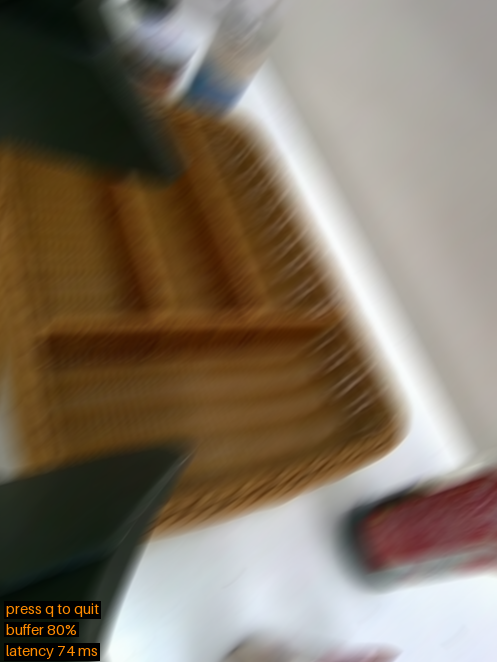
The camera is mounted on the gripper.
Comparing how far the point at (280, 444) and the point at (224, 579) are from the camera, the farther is the point at (280, 444).
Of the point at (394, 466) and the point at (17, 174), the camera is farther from the point at (394, 466).
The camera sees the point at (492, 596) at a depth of 0.422 m.
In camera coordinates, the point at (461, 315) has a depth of 0.557 m.
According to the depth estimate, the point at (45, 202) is 0.373 m from the camera.
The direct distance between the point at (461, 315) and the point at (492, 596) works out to 0.297 m.
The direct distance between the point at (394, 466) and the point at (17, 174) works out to 0.431 m.
